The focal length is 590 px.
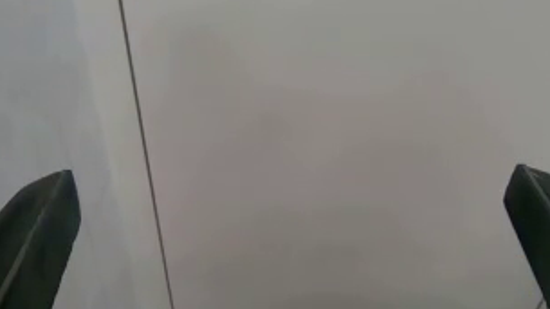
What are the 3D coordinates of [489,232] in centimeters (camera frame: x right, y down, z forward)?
(18.5, 6.8, 51.3)

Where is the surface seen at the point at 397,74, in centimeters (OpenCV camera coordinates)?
(8.2, -5.3, 41.0)

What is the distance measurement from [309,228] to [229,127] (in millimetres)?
125

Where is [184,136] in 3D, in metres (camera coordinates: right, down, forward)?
(-0.066, -0.013, 0.434)

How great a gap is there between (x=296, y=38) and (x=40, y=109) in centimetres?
16.6

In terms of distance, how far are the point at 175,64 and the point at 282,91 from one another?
0.244 feet

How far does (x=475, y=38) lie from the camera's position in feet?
1.293

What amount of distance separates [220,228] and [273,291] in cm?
10.1

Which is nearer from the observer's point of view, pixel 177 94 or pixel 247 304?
pixel 177 94

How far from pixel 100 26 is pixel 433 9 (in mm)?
209

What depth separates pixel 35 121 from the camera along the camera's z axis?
13.85 inches

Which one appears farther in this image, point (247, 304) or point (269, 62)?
point (247, 304)

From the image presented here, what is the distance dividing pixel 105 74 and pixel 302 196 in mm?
179

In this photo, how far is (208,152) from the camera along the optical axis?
445 mm

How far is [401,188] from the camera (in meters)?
0.476

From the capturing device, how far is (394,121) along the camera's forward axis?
0.434 metres

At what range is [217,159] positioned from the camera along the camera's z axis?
1.479 feet

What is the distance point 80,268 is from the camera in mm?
426

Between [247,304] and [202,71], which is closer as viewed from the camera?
[202,71]

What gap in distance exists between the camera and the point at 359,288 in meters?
0.560

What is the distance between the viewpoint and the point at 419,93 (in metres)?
0.419
